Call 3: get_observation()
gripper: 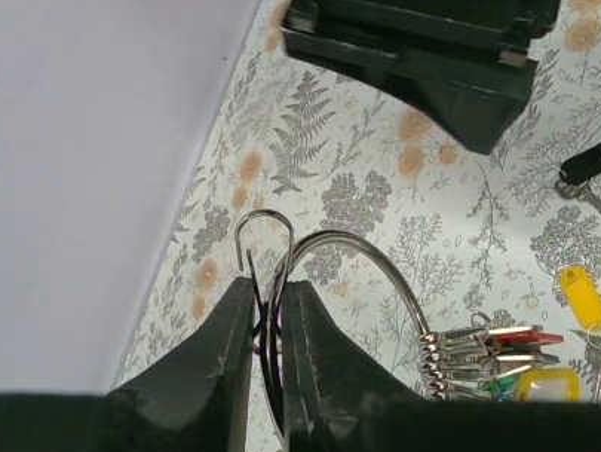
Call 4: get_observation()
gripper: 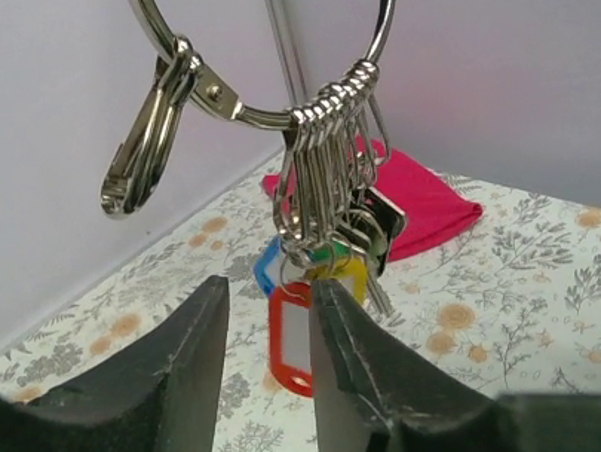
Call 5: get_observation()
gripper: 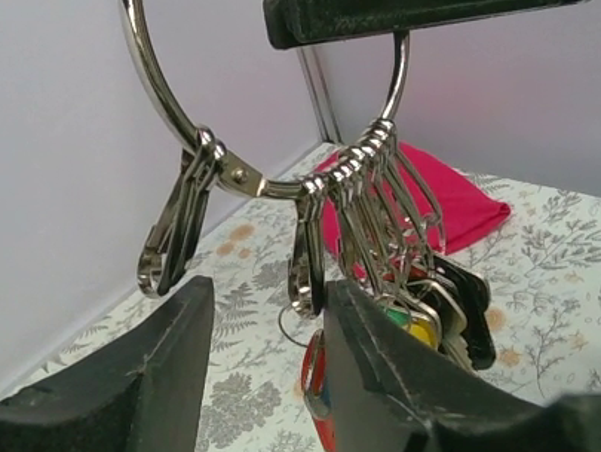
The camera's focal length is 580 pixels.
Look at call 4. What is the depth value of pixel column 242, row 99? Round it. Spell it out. Thirty-eight inches.
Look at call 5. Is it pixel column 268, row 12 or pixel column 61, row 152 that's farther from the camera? Pixel column 61, row 152.
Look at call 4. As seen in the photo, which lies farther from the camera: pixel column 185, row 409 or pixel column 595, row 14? Pixel column 595, row 14.
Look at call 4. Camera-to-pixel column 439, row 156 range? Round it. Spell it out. Thirty-six inches.
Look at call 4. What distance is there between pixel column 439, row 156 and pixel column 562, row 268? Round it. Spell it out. Twelve inches.
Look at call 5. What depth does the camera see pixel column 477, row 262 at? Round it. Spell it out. Twenty-eight inches.
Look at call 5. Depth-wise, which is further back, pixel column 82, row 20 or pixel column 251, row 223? Pixel column 251, row 223.
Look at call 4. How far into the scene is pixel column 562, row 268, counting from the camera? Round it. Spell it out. Twenty-six inches.
